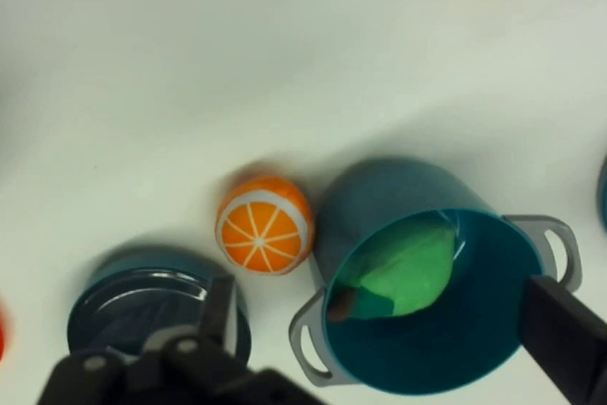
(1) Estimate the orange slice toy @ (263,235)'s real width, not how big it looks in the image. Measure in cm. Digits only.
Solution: 5.4
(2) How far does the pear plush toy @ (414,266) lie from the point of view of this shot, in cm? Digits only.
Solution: 28.0
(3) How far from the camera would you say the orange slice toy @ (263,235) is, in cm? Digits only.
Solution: 27.7
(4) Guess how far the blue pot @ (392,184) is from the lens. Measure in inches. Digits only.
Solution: 11.0
